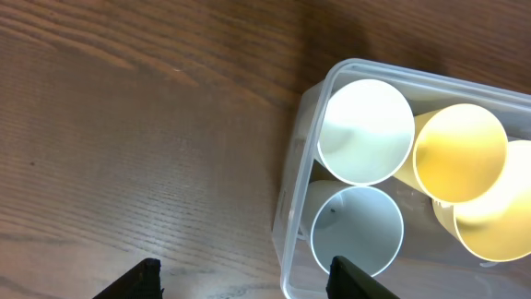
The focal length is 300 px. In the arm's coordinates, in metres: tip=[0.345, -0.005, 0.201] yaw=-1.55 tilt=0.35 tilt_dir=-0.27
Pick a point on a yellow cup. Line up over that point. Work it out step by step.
Yellow cup: pixel (452, 167)
Going straight down, the gripper lands at: (215, 173)
Gap right in the picture ~ 0.201 m
Gap up in the picture ~ 0.015 m
Picture right, in the arm's axes = (cos(yaw), sin(yaw)) = (cos(-1.55), sin(-1.55)) = (0.021, -1.000)
Picture up, in the arm's axes = (-sin(yaw), cos(yaw)) = (1.000, 0.021)
Move = gap right * picture right + gap up * picture up = 0.201 * (0.021, -1.000) + 0.015 * (1.000, 0.021) = (0.019, -0.201) m
Goal = tip + move = (0.345, -0.005) + (0.019, -0.201) = (0.364, -0.206) m
Length of the move = sqrt(0.019**2 + (-0.201)**2) = 0.202 m
Already lined up (within 0.02 m)? 0.202 >= 0.02, so no
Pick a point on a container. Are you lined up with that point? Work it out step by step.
Container: pixel (470, 292)
Going straight down, the gripper lands at: (215, 173)
Gap right in the picture ~ 0.304 m
Gap up in the picture ~ -0.143 m
Picture right, in the arm's axes = (cos(yaw), sin(yaw)) = (cos(-1.55), sin(-1.55)) = (0.021, -1.000)
Picture up, in the arm's axes = (-sin(yaw), cos(yaw)) = (1.000, 0.021)
Move = gap right * picture right + gap up * picture up = 0.304 * (0.021, -1.000) + (-0.143) * (1.000, 0.021) = (-0.137, -0.307) m
Goal = tip + move = (0.345, -0.005) + (-0.137, -0.307) = (0.208, -0.312) m
Length of the move = sqrt((-0.137)**2 + (-0.307)**2) = 0.336 m
Lined up (within 0.02 m)? 0.336 >= 0.02, so no
